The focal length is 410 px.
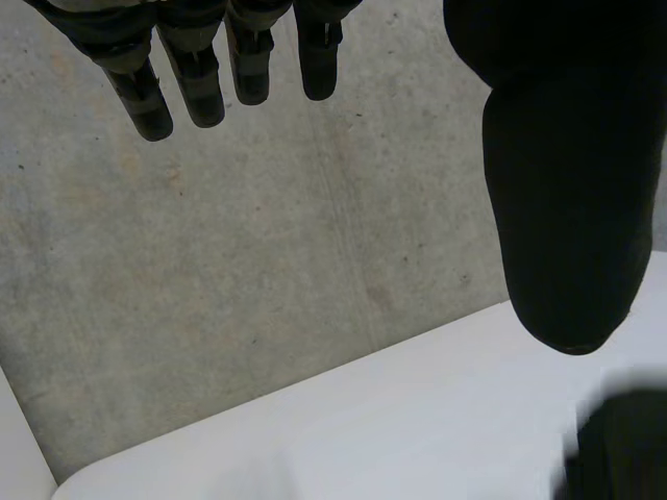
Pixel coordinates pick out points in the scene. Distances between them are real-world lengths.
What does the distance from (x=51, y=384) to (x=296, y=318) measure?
396 millimetres

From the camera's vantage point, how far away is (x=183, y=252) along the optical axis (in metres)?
0.662

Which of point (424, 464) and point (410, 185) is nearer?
point (424, 464)

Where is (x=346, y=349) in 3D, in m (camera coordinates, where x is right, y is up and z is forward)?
(0.022, -0.179, 0.761)

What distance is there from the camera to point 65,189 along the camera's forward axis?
0.604m

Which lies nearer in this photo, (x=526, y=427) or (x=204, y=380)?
(x=526, y=427)

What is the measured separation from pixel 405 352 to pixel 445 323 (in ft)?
0.385

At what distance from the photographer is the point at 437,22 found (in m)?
0.727

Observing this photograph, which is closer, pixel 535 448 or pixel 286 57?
pixel 535 448

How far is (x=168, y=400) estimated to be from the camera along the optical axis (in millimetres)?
683

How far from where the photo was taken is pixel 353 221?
73.5 cm

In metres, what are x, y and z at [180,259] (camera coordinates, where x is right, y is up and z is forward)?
(-0.249, -0.010, 0.662)

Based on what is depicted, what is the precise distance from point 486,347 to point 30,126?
791 millimetres

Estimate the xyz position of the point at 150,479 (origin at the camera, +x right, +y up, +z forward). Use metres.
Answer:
(-0.270, -0.333, 0.595)

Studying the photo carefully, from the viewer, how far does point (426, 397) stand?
24.69 inches

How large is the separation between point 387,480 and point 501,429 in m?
0.166

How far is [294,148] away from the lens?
2.261ft

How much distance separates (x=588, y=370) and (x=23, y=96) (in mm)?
908

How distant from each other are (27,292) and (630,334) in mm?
931

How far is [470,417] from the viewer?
571mm

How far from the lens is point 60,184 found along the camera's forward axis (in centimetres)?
60.2
